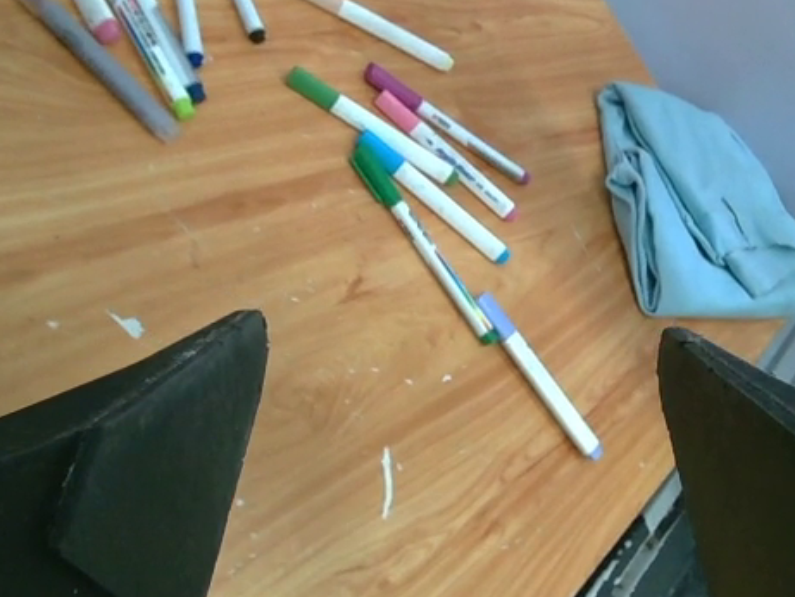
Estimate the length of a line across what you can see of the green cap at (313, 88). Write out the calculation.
Physical size ≈ 3.0 cm
Opposite edges: (289, 72), (333, 102)
Size in pixels = √((333 - 289)² + (102 - 72)²) = 53 px
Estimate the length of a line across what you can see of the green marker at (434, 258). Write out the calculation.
Physical size ≈ 14.0 cm
Opposite edges: (355, 149), (494, 340)
Size in pixels = √((494 - 355)² + (340 - 149)²) = 236 px
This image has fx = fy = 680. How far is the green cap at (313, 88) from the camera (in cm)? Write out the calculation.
Distance from the camera = focal length · physical size / size in pixels = 680 · 3.0 / 53 = 38.5 cm
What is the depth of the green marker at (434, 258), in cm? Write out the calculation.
Distance from the camera = focal length · physical size / size in pixels = 680 · 14.0 / 236 = 40.3 cm
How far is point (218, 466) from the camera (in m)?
0.123
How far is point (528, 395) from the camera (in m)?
0.412
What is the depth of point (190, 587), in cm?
11.1
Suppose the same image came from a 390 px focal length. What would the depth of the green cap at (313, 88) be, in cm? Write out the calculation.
Distance from the camera = focal length · physical size / size in pixels = 390 · 3.0 / 53 = 22.1 cm
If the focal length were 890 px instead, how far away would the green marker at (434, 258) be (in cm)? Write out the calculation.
Distance from the camera = focal length · physical size / size in pixels = 890 · 14.0 / 236 = 52.8 cm
